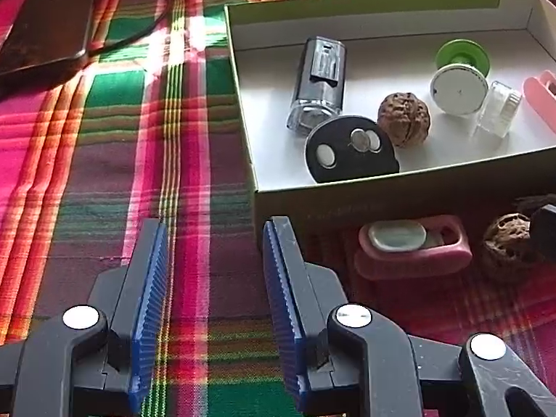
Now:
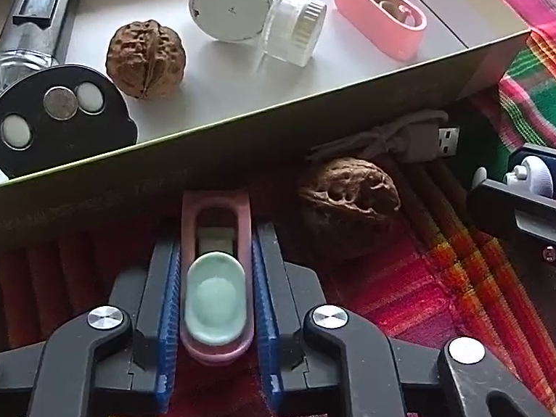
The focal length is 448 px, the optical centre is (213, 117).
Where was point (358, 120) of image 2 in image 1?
[539, 176]
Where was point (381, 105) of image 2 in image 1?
[554, 167]
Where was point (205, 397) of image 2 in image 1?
hidden
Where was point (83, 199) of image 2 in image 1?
[375, 203]
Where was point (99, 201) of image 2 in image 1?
[382, 206]
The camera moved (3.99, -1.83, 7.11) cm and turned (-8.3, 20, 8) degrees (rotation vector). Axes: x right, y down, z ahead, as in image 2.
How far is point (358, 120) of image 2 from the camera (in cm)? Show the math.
Match in image 1: (539, 176)
Lens distortion: too large to triangulate
Estimated depth ≈ 14.1 cm
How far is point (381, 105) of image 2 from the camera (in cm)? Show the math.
Match in image 1: (554, 167)
Lens distortion: too large to triangulate
Estimated depth ≈ 14.1 cm
